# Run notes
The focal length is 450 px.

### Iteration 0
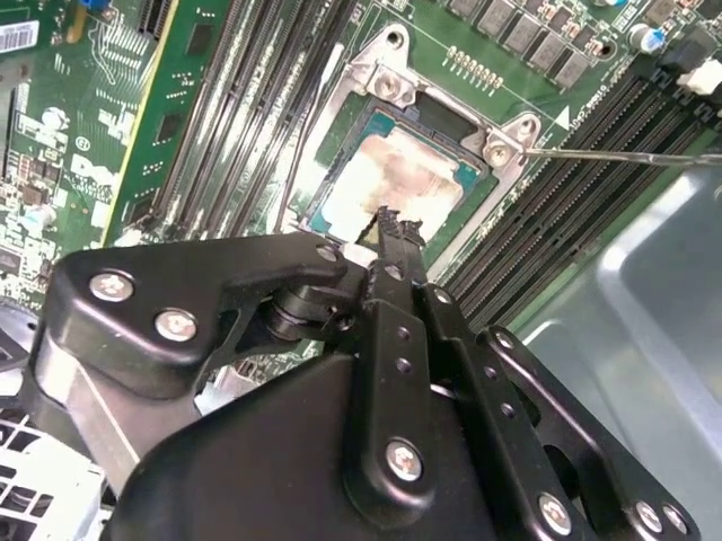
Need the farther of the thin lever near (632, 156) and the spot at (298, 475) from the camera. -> The thin lever near (632, 156).
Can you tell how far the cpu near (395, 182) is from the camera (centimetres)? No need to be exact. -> About 16cm.

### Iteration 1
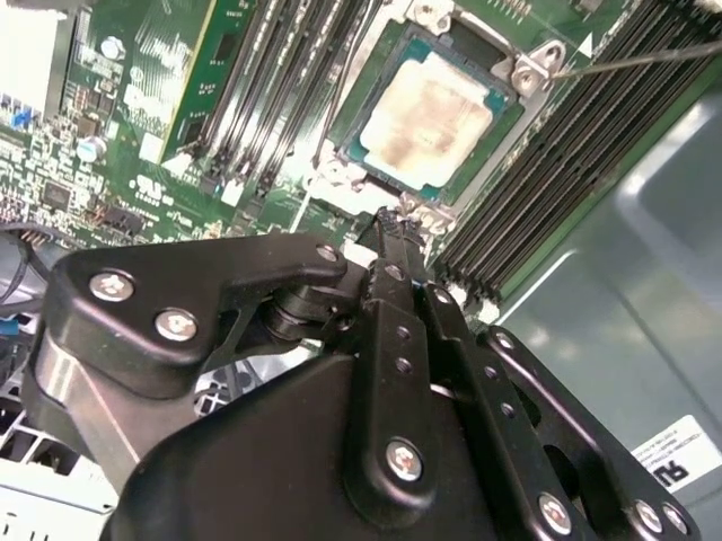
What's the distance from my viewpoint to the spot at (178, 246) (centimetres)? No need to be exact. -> About 9cm.
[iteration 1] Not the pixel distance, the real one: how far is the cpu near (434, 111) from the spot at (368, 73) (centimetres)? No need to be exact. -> About 3cm.
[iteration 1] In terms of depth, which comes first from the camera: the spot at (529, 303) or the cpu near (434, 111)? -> The cpu near (434, 111).

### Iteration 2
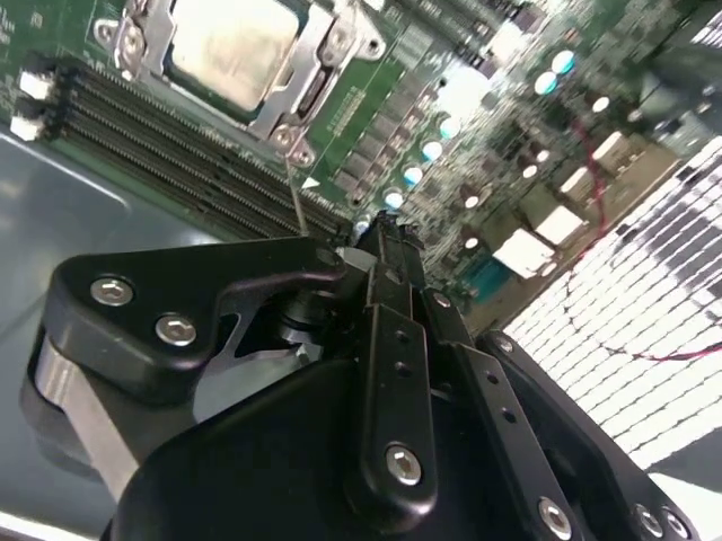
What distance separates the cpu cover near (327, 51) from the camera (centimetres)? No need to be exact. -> About 18cm.
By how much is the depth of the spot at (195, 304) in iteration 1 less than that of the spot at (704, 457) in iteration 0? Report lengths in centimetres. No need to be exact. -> 5cm.
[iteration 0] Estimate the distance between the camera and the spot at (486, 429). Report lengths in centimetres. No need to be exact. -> About 8cm.
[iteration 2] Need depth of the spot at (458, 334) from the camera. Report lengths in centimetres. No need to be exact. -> About 11cm.
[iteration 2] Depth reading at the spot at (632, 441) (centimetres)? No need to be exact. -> About 13cm.
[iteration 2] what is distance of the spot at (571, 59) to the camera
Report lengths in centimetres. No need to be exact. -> About 17cm.
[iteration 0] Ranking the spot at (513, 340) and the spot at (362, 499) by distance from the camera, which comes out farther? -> The spot at (513, 340).
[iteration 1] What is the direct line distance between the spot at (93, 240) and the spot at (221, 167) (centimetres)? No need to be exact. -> About 9cm.
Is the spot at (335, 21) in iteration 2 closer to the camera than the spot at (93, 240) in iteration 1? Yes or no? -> Yes.
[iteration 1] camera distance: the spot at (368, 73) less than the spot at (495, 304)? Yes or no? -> Yes.
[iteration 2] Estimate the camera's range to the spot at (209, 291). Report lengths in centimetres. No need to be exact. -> About 8cm.
